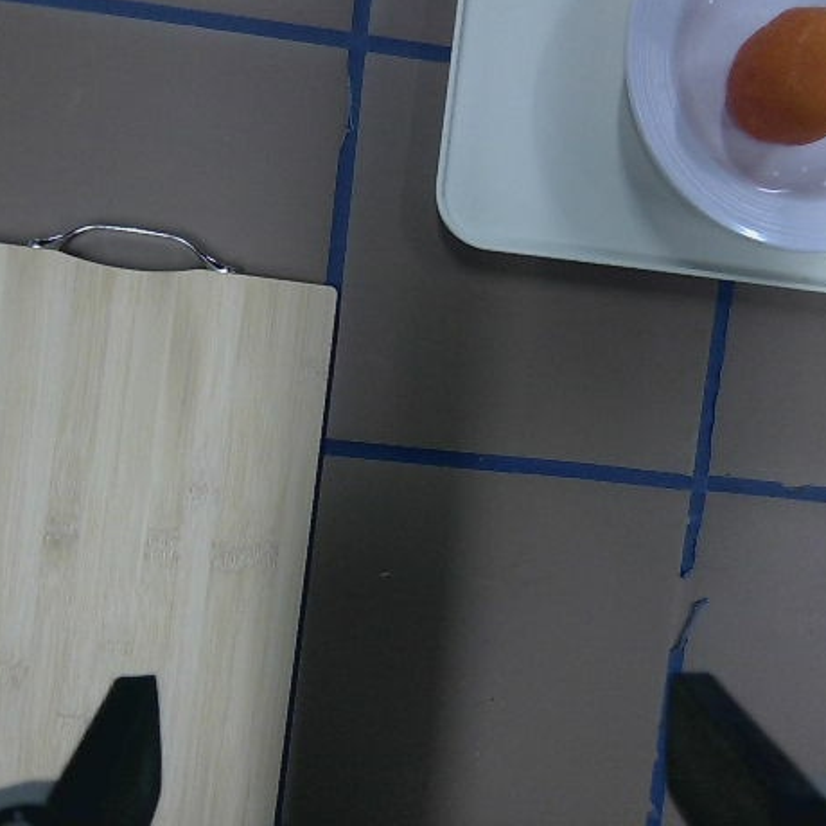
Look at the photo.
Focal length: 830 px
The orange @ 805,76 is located 0.43 m from the end effector's fingertips.
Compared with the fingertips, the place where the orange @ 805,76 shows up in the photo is higher.
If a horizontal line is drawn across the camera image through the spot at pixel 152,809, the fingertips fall above it.
